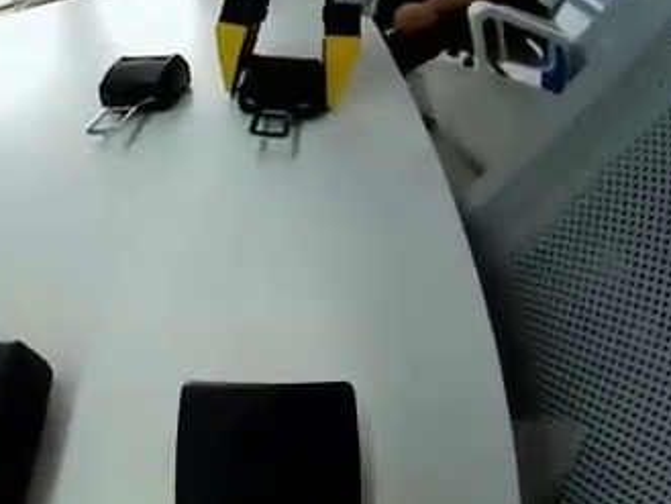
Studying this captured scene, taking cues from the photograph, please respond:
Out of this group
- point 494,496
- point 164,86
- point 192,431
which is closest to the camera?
point 192,431

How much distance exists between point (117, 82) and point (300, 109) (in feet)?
0.379

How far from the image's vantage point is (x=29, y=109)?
0.792ft

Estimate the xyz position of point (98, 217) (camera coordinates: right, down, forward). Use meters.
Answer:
(-0.109, -0.020, 0.181)

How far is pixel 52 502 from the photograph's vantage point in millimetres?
100

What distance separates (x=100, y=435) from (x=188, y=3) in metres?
0.453

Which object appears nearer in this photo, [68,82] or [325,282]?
[325,282]

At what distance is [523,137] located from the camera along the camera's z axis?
0.206m

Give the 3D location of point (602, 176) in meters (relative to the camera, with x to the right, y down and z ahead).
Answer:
(0.119, -0.038, 0.164)

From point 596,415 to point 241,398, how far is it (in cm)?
14.0

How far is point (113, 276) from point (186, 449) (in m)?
0.092

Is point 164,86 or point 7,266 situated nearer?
point 7,266

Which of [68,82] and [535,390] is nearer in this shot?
[535,390]

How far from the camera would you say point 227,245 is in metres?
0.179

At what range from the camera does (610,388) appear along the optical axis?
0.141m

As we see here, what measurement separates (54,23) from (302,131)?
0.386 meters

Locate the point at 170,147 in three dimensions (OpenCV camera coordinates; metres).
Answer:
(-0.087, -0.059, 0.219)

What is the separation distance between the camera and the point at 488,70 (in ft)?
3.454

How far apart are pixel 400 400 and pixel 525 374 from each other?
0.072 meters

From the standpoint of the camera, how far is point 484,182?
8.85 inches

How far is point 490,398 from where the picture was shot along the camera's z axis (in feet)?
0.498

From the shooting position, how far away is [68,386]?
0.128 m

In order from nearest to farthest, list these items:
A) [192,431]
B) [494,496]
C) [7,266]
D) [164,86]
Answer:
[192,431] < [494,496] < [7,266] < [164,86]
